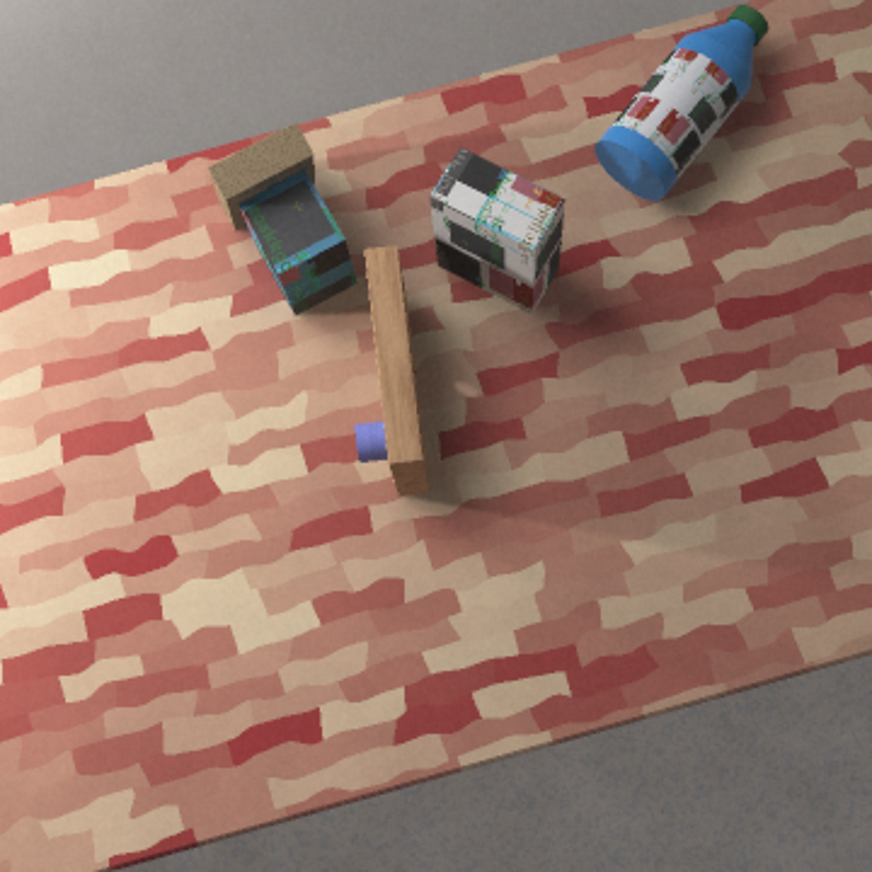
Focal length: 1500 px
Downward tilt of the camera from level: 74°
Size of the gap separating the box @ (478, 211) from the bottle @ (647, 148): 8 centimeters
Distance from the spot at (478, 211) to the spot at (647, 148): 15 centimeters
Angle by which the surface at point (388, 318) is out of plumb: 90°
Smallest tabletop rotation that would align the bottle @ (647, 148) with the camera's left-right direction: 52°
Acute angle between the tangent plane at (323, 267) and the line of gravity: 0°
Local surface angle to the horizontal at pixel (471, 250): 90°
